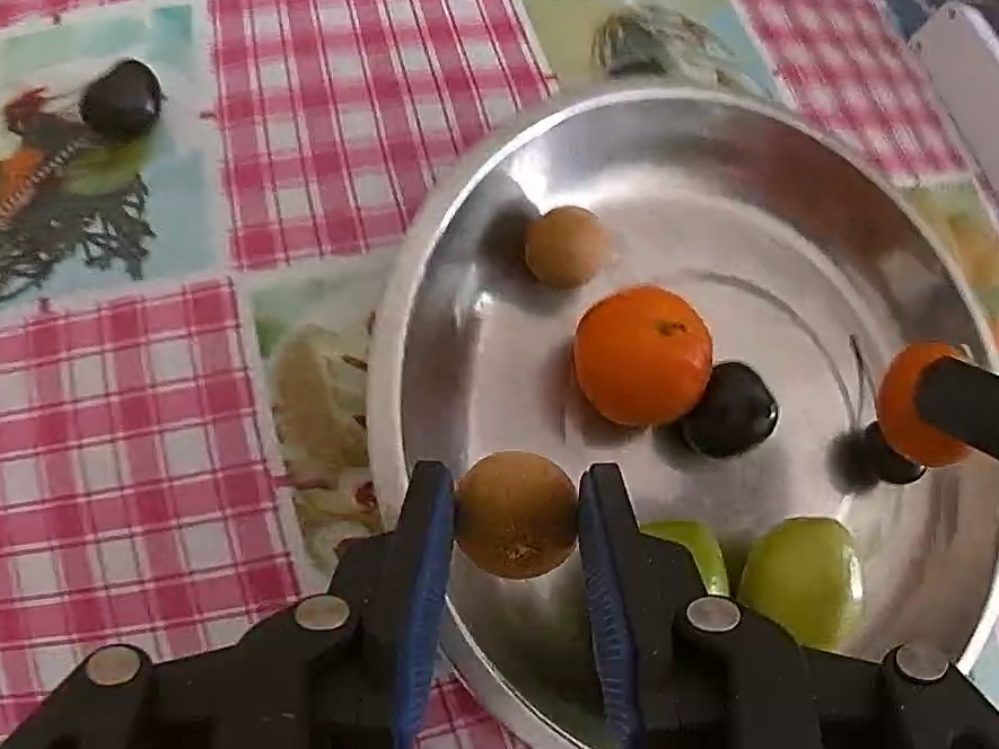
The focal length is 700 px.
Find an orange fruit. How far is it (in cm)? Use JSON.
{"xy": [642, 352], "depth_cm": 18.6}
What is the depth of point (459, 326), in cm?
19.8
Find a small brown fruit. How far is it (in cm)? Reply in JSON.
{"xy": [517, 500], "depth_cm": 12.0}
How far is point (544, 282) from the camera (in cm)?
21.5
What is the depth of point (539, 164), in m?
0.213
